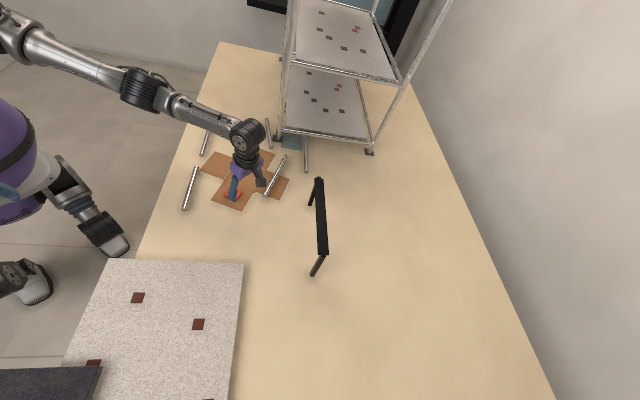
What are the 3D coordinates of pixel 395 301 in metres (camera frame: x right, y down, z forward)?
(0.234, 0.315, 0.804)

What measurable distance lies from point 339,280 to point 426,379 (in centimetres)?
34.1

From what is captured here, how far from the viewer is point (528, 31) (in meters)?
1.26

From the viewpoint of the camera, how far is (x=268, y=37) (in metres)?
2.28

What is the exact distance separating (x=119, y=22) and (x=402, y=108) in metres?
2.40

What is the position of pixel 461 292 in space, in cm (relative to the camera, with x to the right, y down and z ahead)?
(48.0, 31.3, 87.8)

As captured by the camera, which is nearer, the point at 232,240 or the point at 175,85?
the point at 232,240

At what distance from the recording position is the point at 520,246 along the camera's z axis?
1196 millimetres

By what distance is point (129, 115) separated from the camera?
6.425ft

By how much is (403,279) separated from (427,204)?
0.38m

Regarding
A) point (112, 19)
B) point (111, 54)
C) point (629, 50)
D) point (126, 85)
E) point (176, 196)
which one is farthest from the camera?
point (111, 54)

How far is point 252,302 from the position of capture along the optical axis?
707 millimetres

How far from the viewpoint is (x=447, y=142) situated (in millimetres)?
1751

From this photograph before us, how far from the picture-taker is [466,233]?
3.422 feet

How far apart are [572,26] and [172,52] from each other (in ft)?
9.05

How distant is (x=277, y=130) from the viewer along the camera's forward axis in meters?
1.06

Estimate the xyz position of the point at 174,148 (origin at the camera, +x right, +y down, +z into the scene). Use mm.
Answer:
(-1053, -373, 1877)

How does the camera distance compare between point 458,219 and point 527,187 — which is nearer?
point 458,219

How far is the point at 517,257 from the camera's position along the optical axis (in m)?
1.21

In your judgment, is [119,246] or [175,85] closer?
[119,246]

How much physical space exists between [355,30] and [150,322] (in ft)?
4.18

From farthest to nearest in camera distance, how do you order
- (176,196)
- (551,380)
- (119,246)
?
(119,246) > (551,380) > (176,196)

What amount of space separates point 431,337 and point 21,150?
128.6 cm
